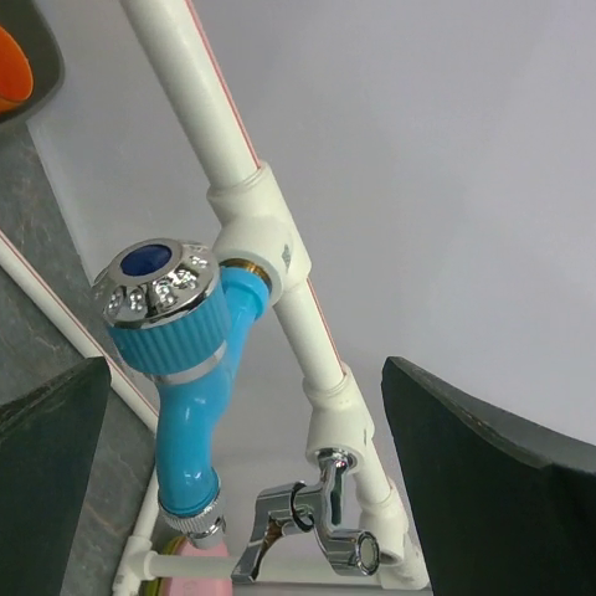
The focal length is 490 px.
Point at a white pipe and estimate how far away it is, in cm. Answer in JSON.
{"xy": [168, 27], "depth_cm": 17.8}
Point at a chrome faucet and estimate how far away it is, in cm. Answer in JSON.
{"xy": [289, 509], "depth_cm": 29.1}
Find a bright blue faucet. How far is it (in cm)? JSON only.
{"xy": [181, 313], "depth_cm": 13.5}
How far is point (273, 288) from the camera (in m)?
0.22
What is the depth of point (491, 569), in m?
0.08
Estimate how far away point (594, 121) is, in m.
0.48
